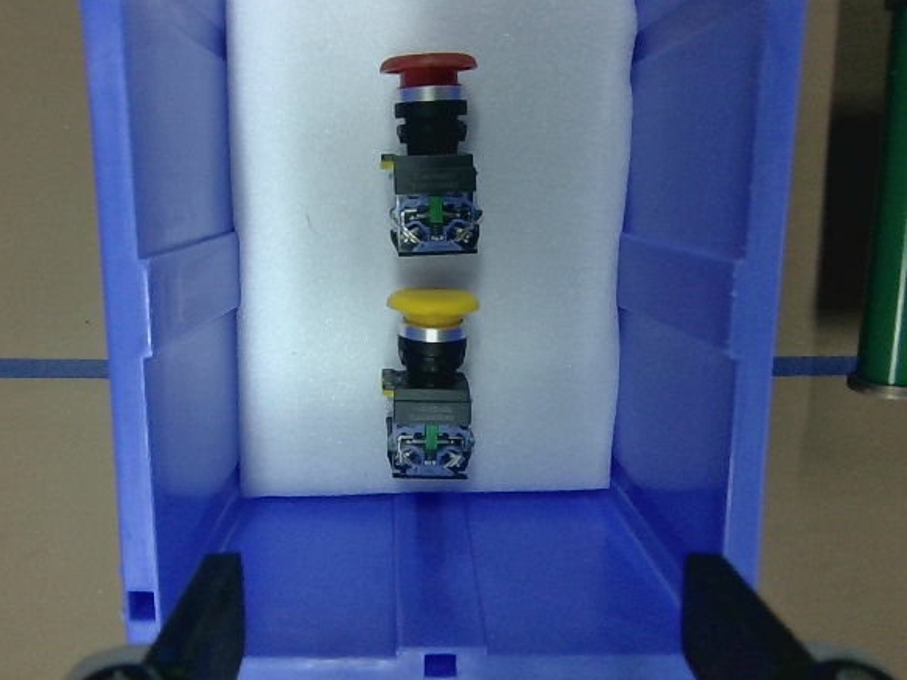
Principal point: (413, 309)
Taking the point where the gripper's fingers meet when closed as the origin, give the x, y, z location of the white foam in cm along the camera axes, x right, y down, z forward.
-5.0, -18.4, 14.2
